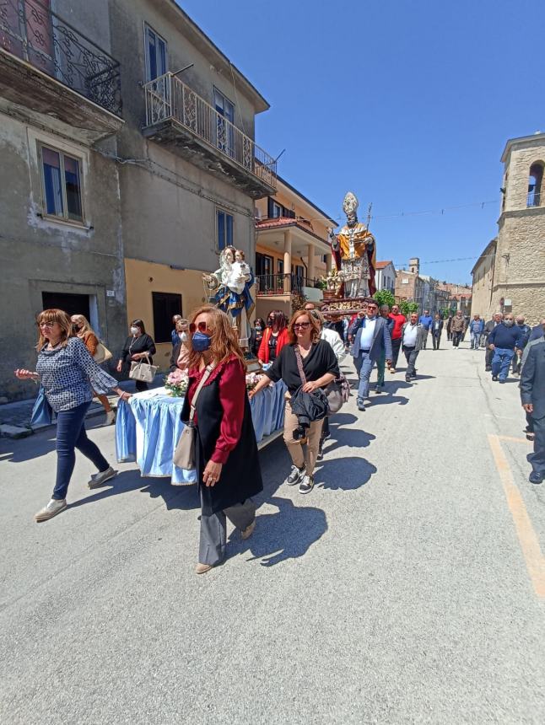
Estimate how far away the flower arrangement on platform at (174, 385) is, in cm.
376.0
